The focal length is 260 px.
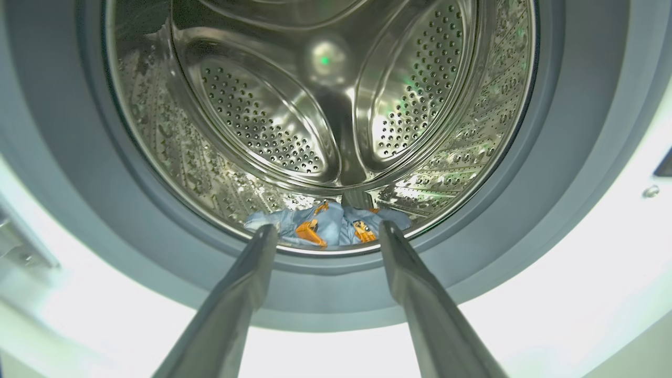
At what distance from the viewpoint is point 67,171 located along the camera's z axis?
0.14 m

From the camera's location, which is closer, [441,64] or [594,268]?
[594,268]

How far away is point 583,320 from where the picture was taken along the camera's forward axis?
0.19m

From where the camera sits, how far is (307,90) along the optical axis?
468mm

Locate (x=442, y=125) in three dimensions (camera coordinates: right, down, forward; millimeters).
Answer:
(213, -113, 504)

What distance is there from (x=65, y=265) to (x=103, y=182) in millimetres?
65

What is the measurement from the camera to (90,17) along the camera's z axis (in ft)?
0.47

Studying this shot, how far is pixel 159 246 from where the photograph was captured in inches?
7.75

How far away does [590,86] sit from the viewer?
0.13 meters

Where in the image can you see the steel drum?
(263, 115)

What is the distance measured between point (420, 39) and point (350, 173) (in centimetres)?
28.0

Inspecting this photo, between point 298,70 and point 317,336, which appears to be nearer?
point 317,336

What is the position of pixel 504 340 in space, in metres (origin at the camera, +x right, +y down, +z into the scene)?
(0.151, 0.140, 0.222)

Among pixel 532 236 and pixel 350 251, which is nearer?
pixel 532 236

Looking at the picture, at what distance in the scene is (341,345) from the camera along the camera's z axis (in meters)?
0.23

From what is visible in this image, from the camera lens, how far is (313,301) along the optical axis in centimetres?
23.0

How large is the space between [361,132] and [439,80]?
0.17m

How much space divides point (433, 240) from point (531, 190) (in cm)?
10.0
